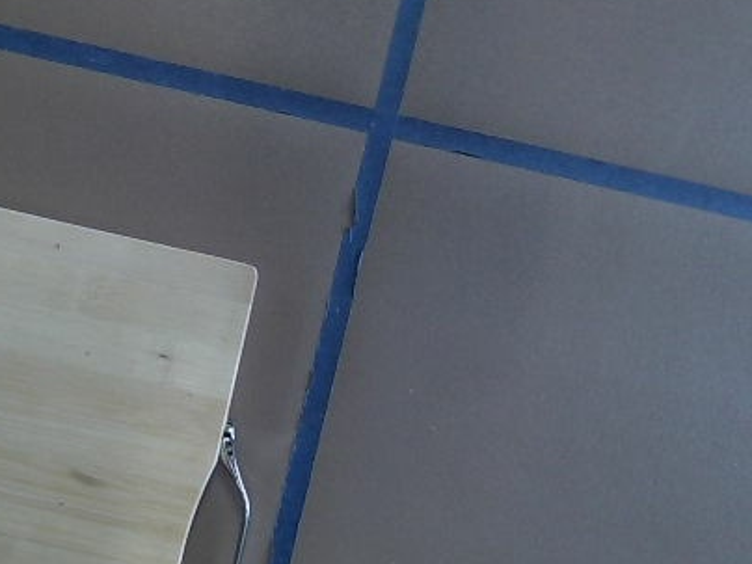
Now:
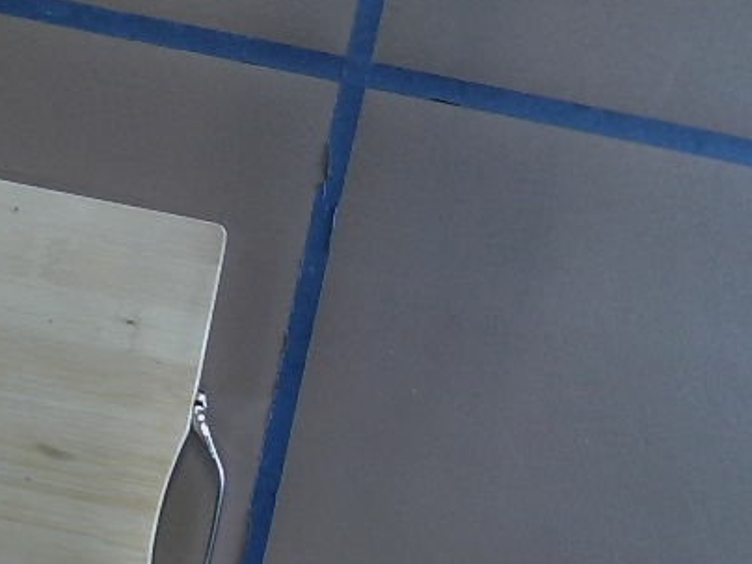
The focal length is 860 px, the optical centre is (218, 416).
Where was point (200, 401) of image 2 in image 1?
[228, 433]
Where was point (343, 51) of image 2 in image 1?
[372, 104]
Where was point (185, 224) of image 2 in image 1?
[218, 264]
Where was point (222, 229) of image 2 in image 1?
[254, 270]
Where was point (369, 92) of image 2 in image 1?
[396, 143]
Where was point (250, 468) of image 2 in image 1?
[274, 498]
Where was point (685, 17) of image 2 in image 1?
[696, 81]
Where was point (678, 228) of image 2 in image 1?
[686, 279]
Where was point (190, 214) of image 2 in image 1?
[223, 255]
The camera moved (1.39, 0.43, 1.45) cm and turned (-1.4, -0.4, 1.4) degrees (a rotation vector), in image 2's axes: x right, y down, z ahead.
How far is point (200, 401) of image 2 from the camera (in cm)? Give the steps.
Same point in image 1: (228, 433)
Lens distortion: small
Without the rotation = (228, 433) rotated by (1.4, 0.4, -1.4) degrees = (234, 412)
Parallax in x = 234 - 200 = 34 px
Pixels from centre = 234 - 218 = 16 px
Depth = (focal length × move right - pixels from centre × move ahead) / parallax = (860 × 1.39 - 16 × 1.45) / 34 = (1195.4 - 23.2) / 34 = 1172.2 / 34 = 34.5 cm
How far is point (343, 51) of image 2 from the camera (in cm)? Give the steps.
Same point in image 1: (372, 104)
Lens distortion: small
Without the rotation = (372, 104) rotated by (1.4, 0.4, -1.4) degrees = (372, 76)
Parallax in x = 372 - 343 = 29 px
Pixels from centre = 372 - 218 = 154 px
Depth = (focal length × move right - pixels from centre × move ahead) / parallax = (860 × 1.39 - 154 × 1.45) / 29 = (1195.4 - 223.3) / 29 = 972.1 / 29 = 33.5 cm
